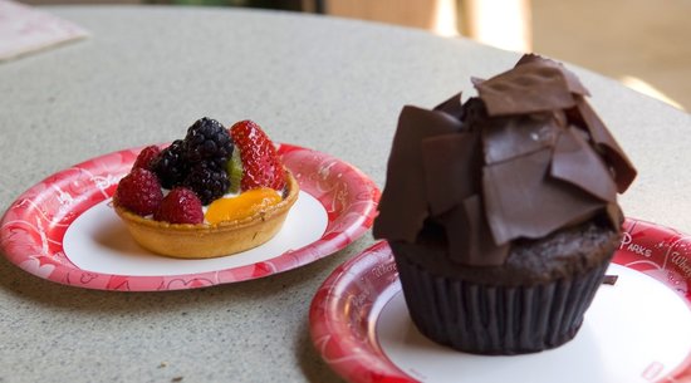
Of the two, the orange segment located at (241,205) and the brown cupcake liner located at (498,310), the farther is the orange segment.
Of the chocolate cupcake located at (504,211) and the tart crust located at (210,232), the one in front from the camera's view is the chocolate cupcake.
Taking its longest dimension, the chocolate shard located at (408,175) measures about 5.1 centimetres.
